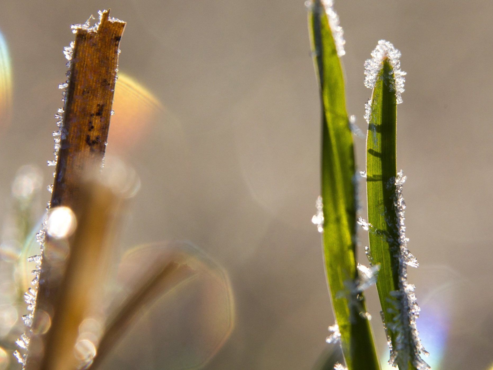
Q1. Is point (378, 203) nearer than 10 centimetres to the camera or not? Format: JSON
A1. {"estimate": true}

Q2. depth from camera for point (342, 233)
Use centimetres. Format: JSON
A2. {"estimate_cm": 5}

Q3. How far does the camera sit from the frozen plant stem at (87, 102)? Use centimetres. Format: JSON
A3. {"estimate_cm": 5}

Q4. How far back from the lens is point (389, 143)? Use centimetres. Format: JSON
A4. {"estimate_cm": 5}

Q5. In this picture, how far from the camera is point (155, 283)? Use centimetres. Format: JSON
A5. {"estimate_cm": 4}

